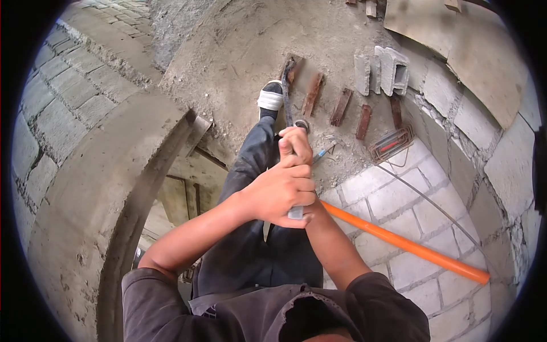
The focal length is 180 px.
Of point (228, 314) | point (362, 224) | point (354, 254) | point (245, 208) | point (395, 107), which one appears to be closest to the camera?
point (228, 314)

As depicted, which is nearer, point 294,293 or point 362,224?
point 294,293

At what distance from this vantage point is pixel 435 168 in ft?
2.422

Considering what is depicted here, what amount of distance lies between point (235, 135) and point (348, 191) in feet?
2.812

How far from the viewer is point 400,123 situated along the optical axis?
853 mm

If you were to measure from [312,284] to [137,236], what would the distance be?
1.974 ft

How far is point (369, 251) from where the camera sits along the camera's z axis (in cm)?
85.9

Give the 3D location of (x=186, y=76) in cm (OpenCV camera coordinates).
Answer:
(-47.1, -48.2, 69.9)

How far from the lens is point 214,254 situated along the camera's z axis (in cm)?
39.1

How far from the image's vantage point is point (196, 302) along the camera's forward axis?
12.21 inches

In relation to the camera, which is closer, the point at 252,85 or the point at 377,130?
the point at 252,85

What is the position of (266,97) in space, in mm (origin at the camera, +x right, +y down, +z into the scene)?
(-57, -342, 760)

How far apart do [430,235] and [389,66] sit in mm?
854

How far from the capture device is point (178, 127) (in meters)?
0.729

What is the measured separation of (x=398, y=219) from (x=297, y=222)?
2.867ft

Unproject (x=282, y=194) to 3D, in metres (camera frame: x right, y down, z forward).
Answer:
(0.004, 0.034, 0.262)

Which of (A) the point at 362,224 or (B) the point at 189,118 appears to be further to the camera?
(A) the point at 362,224

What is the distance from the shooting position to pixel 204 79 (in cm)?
73.0

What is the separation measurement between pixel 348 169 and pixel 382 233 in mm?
518

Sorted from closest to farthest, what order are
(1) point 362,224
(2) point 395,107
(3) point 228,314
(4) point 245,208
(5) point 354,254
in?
(3) point 228,314 → (4) point 245,208 → (5) point 354,254 → (2) point 395,107 → (1) point 362,224

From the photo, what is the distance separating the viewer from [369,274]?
0.278 m

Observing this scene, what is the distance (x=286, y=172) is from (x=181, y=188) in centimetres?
126.8

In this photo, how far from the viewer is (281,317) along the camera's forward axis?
0.129 metres
